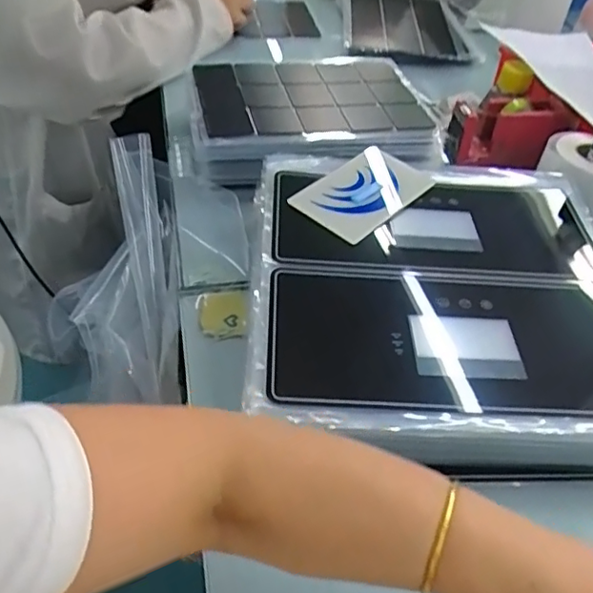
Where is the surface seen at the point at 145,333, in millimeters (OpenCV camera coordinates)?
(-146, 36, 557)

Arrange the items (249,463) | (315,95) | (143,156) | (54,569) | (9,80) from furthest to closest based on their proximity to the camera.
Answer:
1. (9,80)
2. (315,95)
3. (143,156)
4. (249,463)
5. (54,569)

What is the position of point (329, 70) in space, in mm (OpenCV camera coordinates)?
(42, -290, 737)

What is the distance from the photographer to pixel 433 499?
0.284m

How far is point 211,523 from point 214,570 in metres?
0.133

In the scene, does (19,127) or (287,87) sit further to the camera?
(19,127)

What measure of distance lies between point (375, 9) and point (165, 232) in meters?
0.782

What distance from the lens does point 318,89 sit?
0.682 m

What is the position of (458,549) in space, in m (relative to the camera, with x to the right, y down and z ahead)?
(0.077, 0.121, 0.276)

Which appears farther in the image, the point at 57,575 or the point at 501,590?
the point at 501,590

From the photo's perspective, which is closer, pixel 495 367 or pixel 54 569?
pixel 54 569

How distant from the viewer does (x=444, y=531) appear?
0.277 m

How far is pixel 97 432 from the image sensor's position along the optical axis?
0.821 ft

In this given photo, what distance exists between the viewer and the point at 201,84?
27.06 inches

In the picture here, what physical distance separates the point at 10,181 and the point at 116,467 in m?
0.890

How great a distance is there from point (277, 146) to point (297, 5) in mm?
727

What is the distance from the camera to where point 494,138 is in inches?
27.30

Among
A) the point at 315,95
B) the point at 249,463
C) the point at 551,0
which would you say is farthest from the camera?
the point at 551,0

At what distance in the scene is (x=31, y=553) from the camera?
20.7 cm

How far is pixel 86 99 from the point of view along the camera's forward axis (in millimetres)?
789

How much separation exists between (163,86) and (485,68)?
1.726 feet

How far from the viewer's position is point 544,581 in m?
0.272

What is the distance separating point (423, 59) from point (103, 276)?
62.6 centimetres
